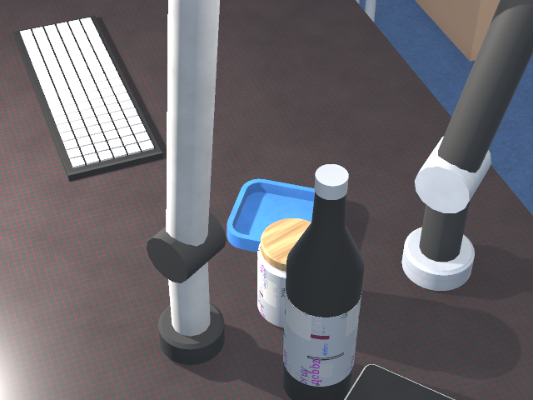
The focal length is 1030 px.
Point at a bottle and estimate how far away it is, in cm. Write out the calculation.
Pixel: (322, 297)
Edge pixels: (285, 280), (361, 284)
Apparent size = √((361 - 285)² + (284 - 280)²) = 76 px
Physical size ≈ 7.3 cm
Depth = focal length · physical size / apparent size = 1030 · 7.3 / 76 = 98.9 cm
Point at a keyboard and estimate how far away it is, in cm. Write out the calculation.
Pixel: (86, 98)
Edge pixels: (43, 112), (126, 80)
Apparent size = √((126 - 43)² + (112 - 80)²) = 89 px
Physical size ≈ 13.2 cm
Depth = focal length · physical size / apparent size = 1030 · 13.2 / 89 = 152.8 cm
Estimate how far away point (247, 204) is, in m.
1.332
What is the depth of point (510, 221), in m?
1.319
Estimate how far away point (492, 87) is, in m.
1.030
